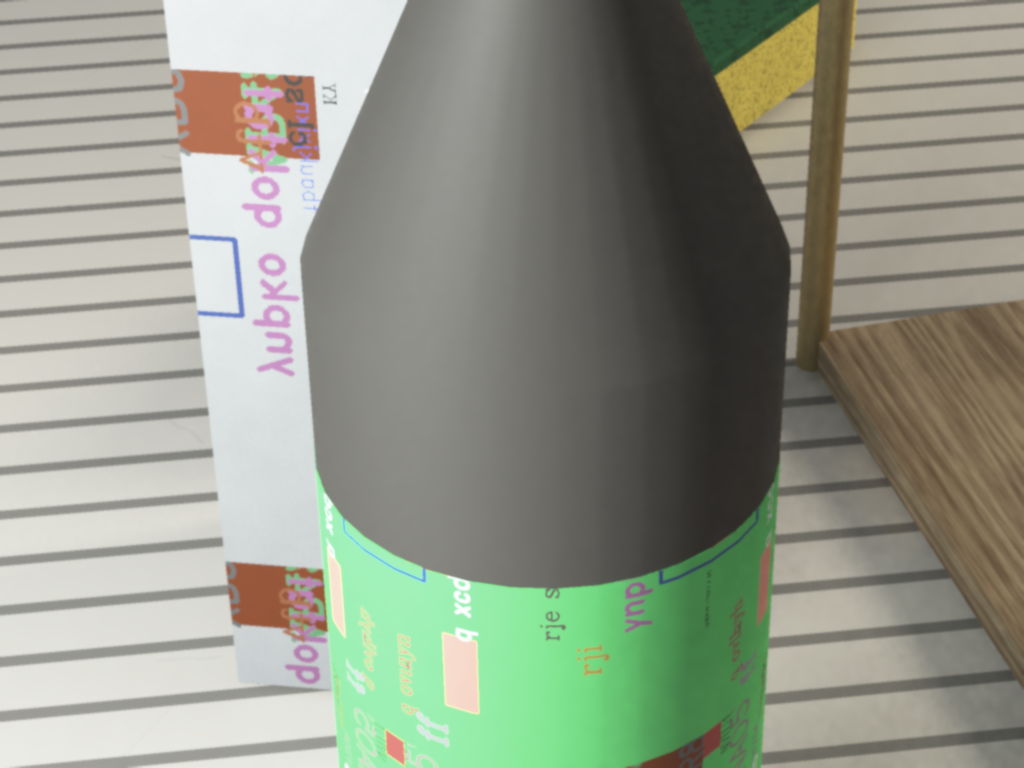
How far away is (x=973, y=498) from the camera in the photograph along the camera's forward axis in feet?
1.97

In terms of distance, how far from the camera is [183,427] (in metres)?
0.65

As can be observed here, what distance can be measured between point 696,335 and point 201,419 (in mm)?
329

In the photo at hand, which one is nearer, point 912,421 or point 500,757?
point 500,757

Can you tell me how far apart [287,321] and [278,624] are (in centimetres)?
8.5

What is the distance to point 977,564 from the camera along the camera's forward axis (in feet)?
1.90

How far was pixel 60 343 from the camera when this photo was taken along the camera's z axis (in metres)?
0.68

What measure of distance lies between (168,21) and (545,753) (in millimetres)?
171

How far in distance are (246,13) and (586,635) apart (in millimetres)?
159

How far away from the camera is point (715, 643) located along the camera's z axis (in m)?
0.38

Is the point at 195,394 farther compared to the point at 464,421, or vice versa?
the point at 195,394

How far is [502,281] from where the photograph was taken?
1.095ft

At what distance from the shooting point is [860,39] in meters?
0.83

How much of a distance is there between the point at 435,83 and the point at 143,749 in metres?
0.26

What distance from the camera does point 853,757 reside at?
53.9 cm

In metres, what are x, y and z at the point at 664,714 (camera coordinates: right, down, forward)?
(0.024, 0.053, 0.378)

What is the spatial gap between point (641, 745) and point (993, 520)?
235 mm

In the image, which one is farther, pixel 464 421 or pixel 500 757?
pixel 500 757

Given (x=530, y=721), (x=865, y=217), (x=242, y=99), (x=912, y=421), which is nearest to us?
(x=530, y=721)

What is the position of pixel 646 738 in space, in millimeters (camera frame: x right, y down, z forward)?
(22, 57, 379)

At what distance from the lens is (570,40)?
32.7 centimetres

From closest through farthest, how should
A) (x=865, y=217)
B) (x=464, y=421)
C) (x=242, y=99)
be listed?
(x=464, y=421) → (x=242, y=99) → (x=865, y=217)

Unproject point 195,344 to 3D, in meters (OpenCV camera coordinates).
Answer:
(-0.091, -0.011, 0.680)
